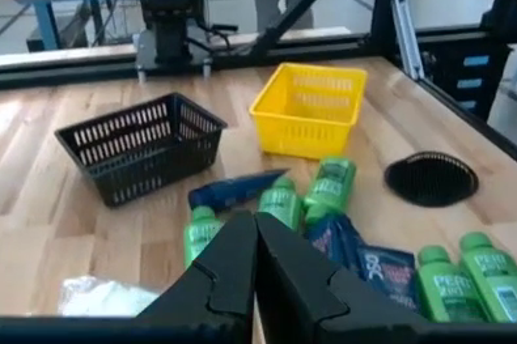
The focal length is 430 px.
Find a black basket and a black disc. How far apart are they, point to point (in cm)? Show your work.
Black basket: at (160, 126), depth ≈ 52.2 cm
Black disc: at (431, 179), depth ≈ 43.0 cm
Difference across the image ≈ 29.4 cm
Depth difference = 52.2 − 43.0 = 9.2 cm
Distance = √(difference across the image² + depth difference²) = √(29.4² + 9.2²) = 30.8 cm
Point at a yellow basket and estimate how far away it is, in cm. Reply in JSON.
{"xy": [306, 106], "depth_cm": 57.7}
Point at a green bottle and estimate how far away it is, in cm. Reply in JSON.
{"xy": [512, 304], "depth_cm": 27.8}
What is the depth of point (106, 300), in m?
0.297
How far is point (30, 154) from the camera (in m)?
0.522
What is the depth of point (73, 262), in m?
0.367
